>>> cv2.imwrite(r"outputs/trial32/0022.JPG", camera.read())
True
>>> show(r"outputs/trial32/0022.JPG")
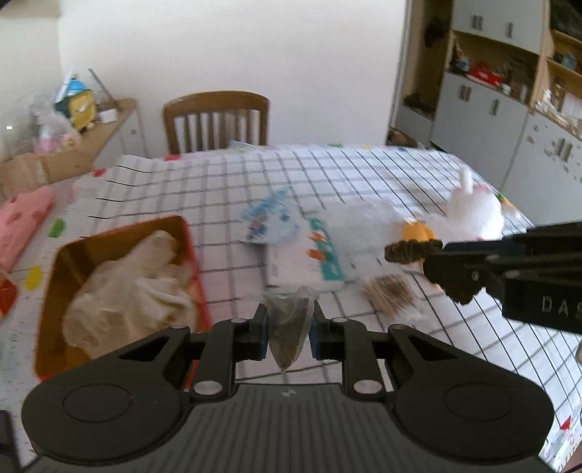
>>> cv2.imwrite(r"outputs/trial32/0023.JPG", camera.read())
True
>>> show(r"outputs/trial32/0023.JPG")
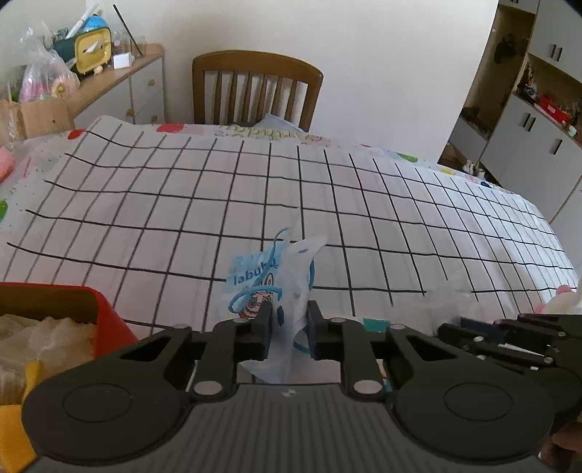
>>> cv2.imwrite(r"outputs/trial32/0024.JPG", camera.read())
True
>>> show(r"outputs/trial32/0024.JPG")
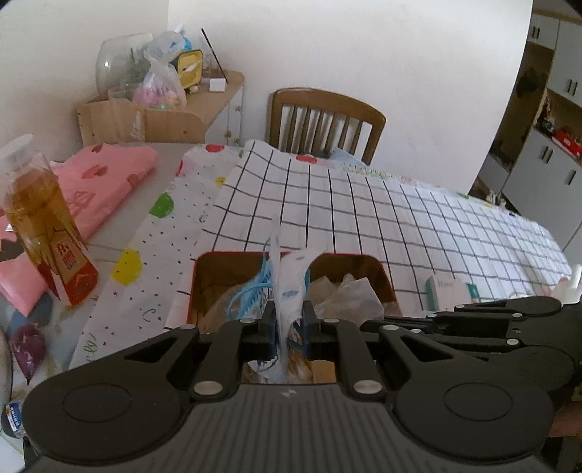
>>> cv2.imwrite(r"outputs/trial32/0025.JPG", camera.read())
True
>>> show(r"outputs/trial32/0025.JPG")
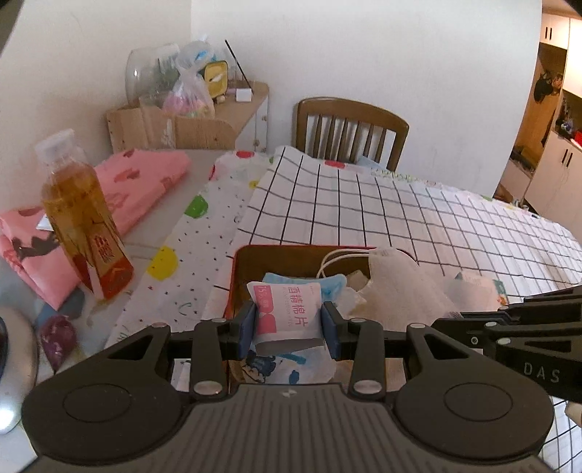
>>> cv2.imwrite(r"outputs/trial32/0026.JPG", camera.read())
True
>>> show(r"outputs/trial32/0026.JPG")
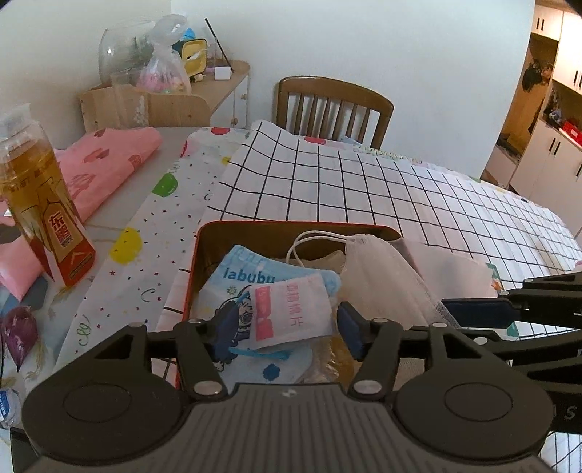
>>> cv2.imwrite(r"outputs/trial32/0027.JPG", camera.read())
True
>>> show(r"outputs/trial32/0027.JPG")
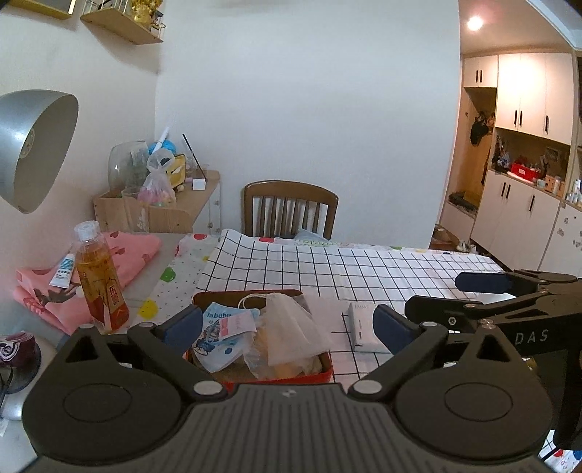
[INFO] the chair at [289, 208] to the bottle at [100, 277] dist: 106.0 cm
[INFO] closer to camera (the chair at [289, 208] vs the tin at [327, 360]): the tin
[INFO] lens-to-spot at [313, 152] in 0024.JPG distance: 109.8 cm
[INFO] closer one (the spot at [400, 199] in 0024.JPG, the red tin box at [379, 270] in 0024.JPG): the red tin box at [379, 270] in 0024.JPG
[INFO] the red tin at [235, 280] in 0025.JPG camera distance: 23.2 cm
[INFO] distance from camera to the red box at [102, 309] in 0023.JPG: 11.3 cm
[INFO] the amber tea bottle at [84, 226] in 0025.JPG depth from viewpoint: 20.0 cm
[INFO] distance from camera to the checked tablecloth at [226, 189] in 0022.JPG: 45.6 cm
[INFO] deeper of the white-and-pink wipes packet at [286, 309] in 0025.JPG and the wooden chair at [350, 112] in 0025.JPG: the wooden chair
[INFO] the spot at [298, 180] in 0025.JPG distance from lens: 46.3 cm
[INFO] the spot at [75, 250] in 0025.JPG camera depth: 20.4 cm
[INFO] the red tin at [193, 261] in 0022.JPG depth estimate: 24.9 cm
